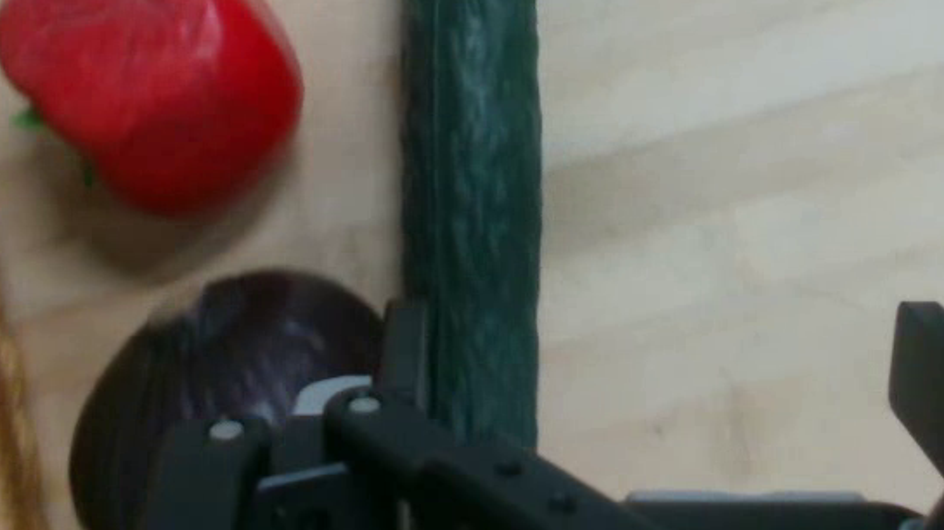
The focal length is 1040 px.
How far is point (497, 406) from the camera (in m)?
0.26
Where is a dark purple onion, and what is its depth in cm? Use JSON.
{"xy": [229, 394], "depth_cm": 23.2}
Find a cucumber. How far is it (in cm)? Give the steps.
Pixel: (470, 123)
Edges: (402, 125), (541, 125)
Size in the image = 541 − 402 = 139 px
Real size ≈ 3.8 cm
Distance = focal length × real size ÷ size in the image = 1040 × 3.8 ÷ 139 = 28.4 cm
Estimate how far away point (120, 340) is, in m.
0.31
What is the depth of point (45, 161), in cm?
32.4
